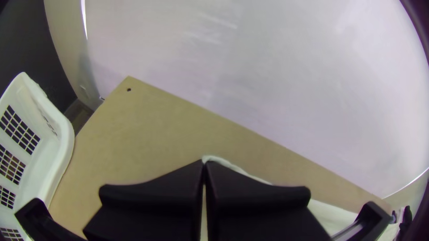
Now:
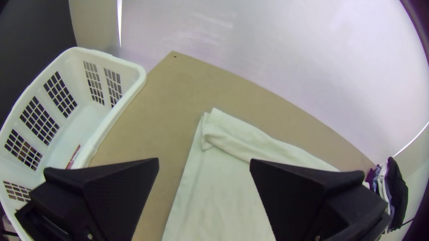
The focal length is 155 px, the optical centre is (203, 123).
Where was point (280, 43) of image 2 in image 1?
[323, 65]
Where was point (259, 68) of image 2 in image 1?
[281, 102]
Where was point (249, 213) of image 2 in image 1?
out of view
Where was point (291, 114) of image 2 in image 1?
[321, 195]
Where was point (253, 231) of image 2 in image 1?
out of view
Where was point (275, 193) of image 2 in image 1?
on the gripper
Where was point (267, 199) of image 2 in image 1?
on the gripper
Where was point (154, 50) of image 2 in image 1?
[123, 63]
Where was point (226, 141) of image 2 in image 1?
out of view
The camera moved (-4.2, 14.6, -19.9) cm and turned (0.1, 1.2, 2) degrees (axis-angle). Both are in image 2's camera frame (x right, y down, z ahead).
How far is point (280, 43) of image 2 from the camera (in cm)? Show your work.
Same point in image 1: (323, 65)
Lens distortion: too large to triangulate
Estimated depth ≈ 40.1 cm
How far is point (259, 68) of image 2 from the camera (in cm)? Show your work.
Same point in image 1: (281, 102)
Lens distortion: too large to triangulate
Estimated depth ≈ 49.9 cm
